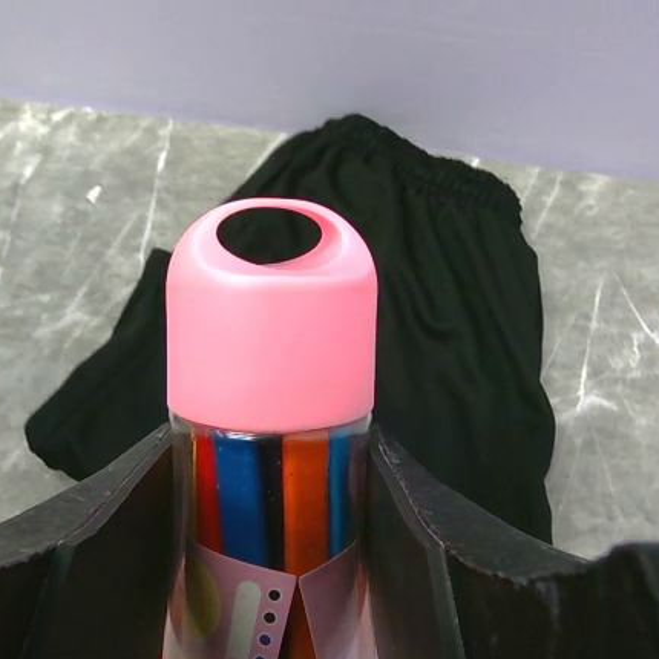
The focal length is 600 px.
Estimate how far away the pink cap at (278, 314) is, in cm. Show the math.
Actual size ≈ 3.9 cm
Edge pixels: (167, 314), (376, 314)
Apparent size = 376 − 167 = 209 px
Distance = focal length × actual size / apparent size = 600 × 3.9 / 209 = 11.2 cm
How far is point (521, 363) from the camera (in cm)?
33.3
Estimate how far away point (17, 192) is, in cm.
44.3
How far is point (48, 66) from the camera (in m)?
0.47
